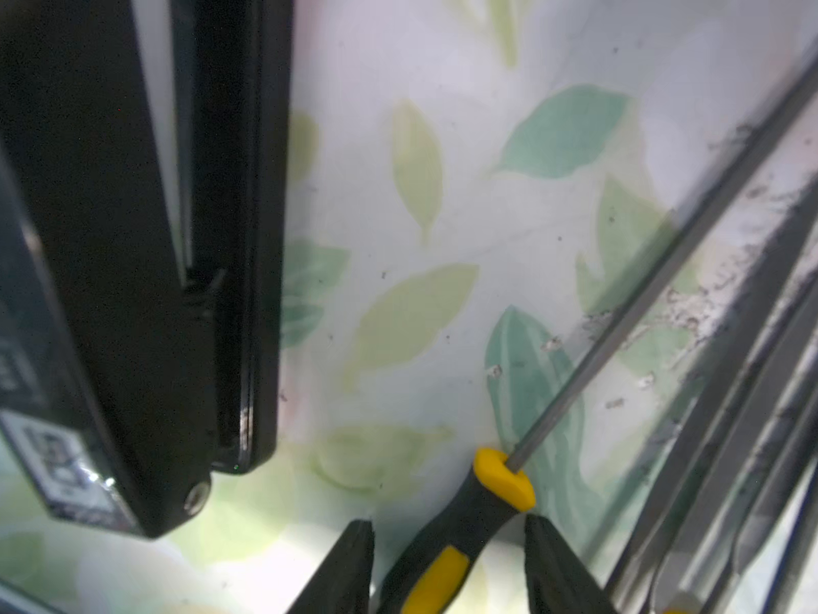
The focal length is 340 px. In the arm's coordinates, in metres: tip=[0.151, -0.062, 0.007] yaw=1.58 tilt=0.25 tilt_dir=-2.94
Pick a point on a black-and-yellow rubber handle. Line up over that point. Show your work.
Black-and-yellow rubber handle: at (429, 572)
Spot straight below the gripper: (449, 517)
Offset right in the picture ≈ -0.005 m
Offset up in the picture ≈ -0.006 m
Picture right, in the arm's axes = (cos(yaw), sin(yaw)) = (cos(1.58), sin(1.58)) = (-0.009, 1.000)
Picture up, in the arm's axes = (-sin(yaw), cos(yaw)) = (-1.000, -0.009)
Move = offset right × picture right + offset up × picture up = -0.005 × (-0.009, 1.000) + (-0.006) × (-1.000, -0.009) = (0.006, -0.005) m
Goal = tip + move = (0.151, -0.062) + (0.006, -0.005) = (0.157, -0.067) m
Length of the move = √(0.006² + (-0.005)²) = 0.008 m
Lined up before the move (within 0.02 m)? 0.008 < 0.02, so yes
